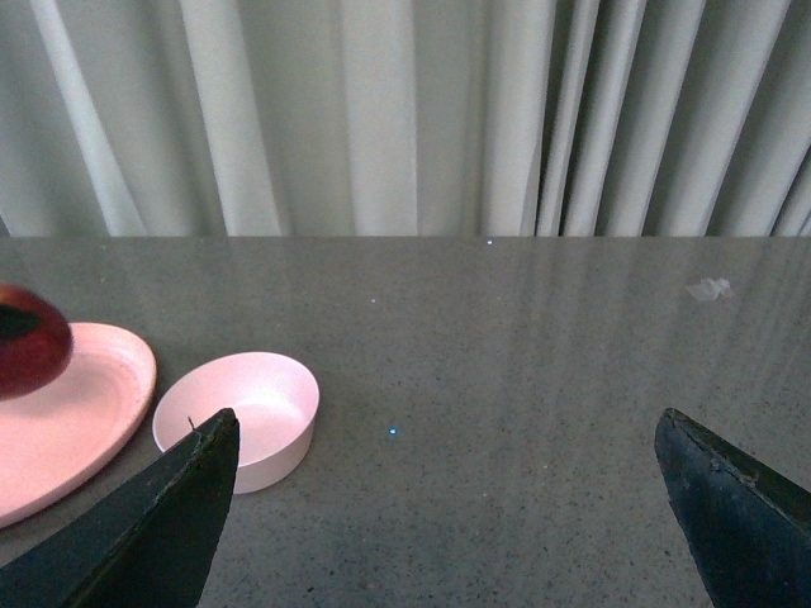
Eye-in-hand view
<question>The plate seen at [66, 430], the bowl seen at [269, 389]: which is nearer to the fingertips?</question>
<answer>closer: the bowl</answer>
<question>Where along the depth axis is the apple seen at [34, 332], counting from the camera, in cm? A rough figure will do.</question>
<answer>Depth: 38 centimetres.</answer>
<question>What lateral offset do the fingertips have to make up to be aligned with the apple seen at [34, 332], in cm? A rough figure will do.</question>
<answer>29 centimetres to the left to line up with the apple seen at [34, 332].</answer>
